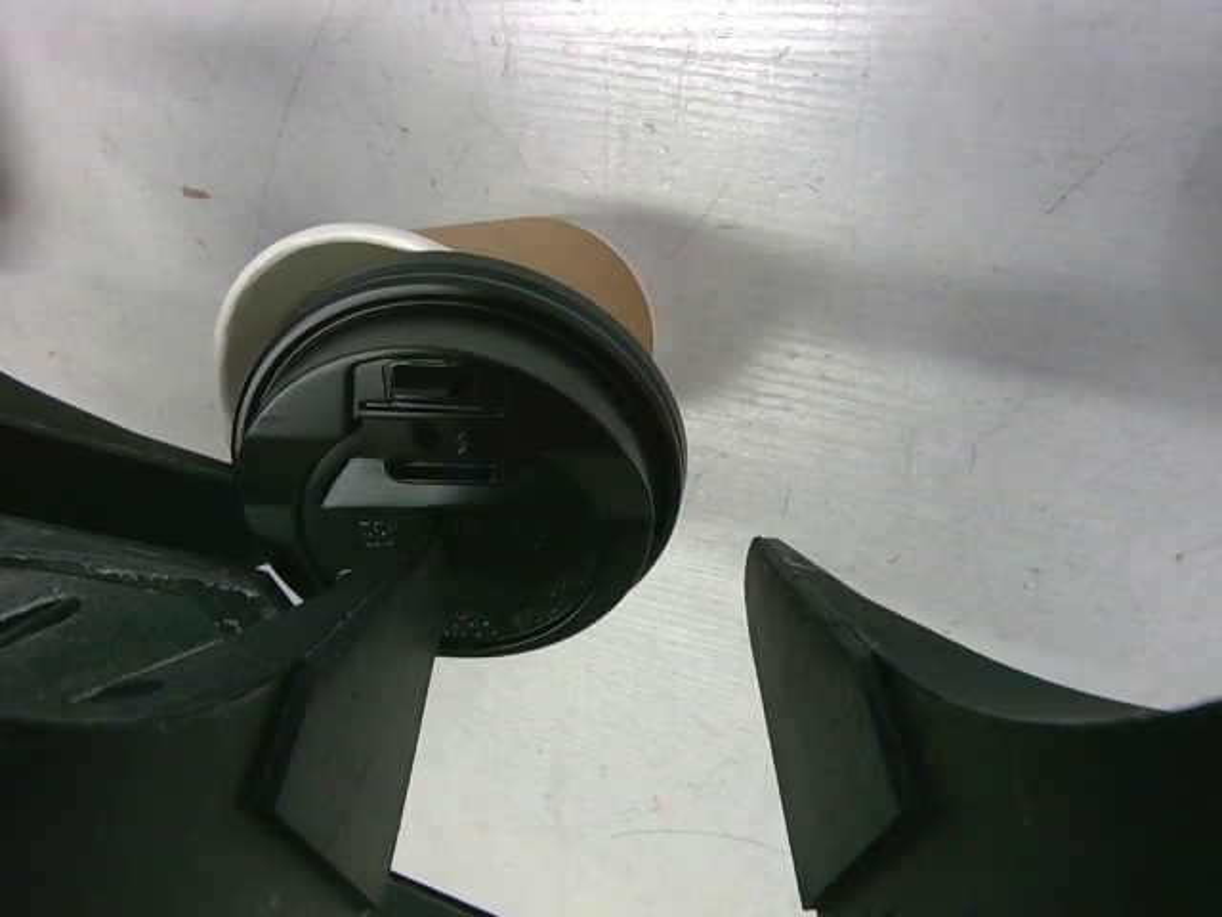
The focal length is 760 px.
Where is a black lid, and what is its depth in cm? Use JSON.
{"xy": [447, 396], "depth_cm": 12.4}
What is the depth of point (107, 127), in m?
0.258
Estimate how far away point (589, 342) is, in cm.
13.1
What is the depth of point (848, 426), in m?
0.212
